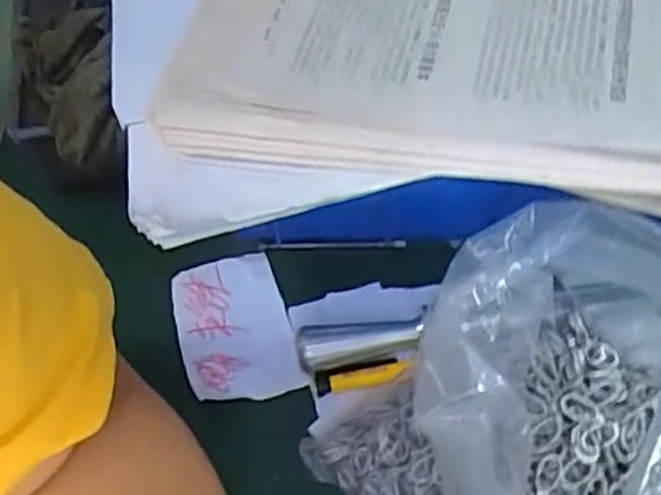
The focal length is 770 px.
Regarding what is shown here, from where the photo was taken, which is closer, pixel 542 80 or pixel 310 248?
pixel 542 80

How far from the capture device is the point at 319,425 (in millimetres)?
344

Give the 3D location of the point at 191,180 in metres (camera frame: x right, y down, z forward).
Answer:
(-0.055, -0.026, 0.306)

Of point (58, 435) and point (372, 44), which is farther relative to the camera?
point (372, 44)

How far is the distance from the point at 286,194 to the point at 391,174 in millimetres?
42

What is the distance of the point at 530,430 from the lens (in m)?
0.30

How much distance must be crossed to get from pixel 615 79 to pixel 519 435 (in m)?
0.14

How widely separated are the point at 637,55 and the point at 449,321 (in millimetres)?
127

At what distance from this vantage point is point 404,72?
1.035ft

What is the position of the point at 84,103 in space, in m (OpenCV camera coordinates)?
(-0.117, -0.068, 0.367)

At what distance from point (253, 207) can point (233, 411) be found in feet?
0.33

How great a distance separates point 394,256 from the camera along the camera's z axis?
395 mm

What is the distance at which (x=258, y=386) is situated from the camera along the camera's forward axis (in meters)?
0.36

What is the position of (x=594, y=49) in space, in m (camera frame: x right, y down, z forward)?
(0.104, -0.078, 0.308)

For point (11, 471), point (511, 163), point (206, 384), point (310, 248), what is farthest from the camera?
point (310, 248)

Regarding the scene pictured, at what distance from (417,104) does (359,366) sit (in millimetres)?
125

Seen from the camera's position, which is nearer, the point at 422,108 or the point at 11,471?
the point at 11,471

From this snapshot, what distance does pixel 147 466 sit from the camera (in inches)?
10.27

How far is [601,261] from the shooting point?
326mm

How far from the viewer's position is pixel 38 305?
22.3 centimetres

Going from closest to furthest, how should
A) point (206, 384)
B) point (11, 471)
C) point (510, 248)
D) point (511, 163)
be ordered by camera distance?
point (11, 471) < point (511, 163) < point (510, 248) < point (206, 384)

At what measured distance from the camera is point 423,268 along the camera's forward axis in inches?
15.14
